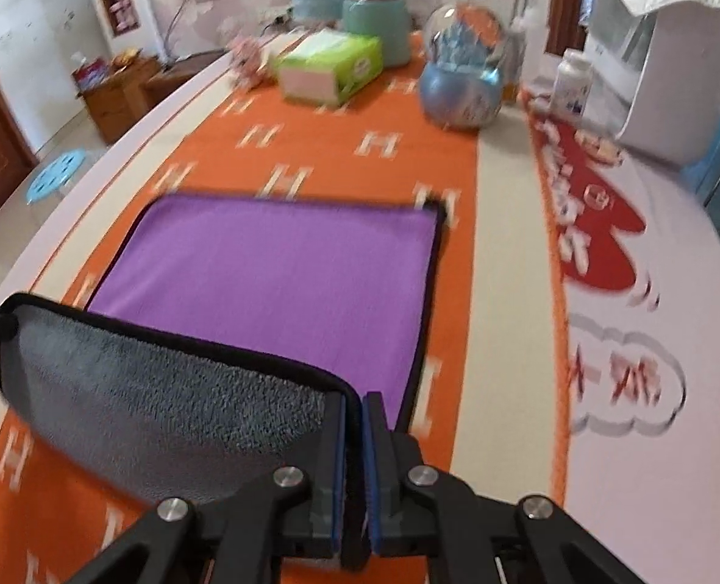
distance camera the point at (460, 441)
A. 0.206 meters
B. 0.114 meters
A.
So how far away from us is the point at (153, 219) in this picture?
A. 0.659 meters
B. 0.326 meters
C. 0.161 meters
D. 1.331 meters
B.
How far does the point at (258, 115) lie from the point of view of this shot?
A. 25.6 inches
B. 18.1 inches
B.
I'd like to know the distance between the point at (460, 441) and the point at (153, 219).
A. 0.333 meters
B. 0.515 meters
A.
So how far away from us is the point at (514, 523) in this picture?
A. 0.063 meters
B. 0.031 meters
A.
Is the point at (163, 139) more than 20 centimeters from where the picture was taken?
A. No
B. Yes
B.
